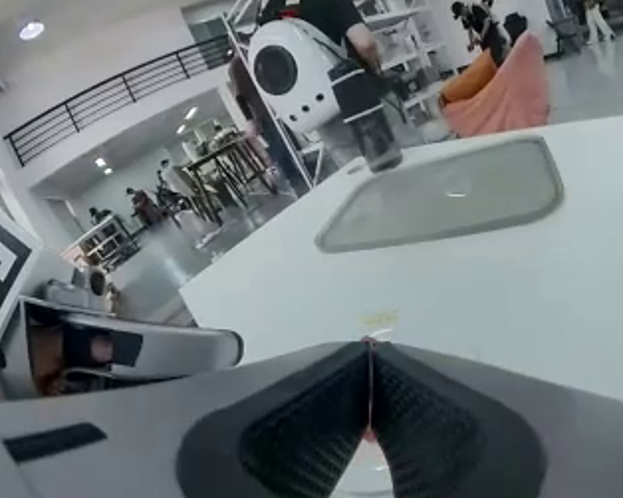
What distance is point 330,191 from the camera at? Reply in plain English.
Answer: Seen from the camera, point 330,191 lies at a depth of 70.8 centimeters.
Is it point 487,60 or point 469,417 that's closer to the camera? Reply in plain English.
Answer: Measured from the camera, the closer of point 487,60 and point 469,417 is point 469,417.
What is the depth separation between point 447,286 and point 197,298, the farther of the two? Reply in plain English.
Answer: Seen from the camera, point 197,298 lies further off than point 447,286 by about 30.8 centimeters.
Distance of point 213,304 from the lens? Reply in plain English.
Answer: Looking through the camera, point 213,304 is about 52.4 centimeters away.
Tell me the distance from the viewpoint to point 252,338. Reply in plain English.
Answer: The z-distance from the camera to point 252,338 is 38.3 centimeters.
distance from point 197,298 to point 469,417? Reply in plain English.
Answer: A straight line from point 197,298 to point 469,417 would be 58.1 centimeters long.
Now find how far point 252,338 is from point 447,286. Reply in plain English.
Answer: The estimated distance from point 252,338 to point 447,286 is 24.3 centimeters.
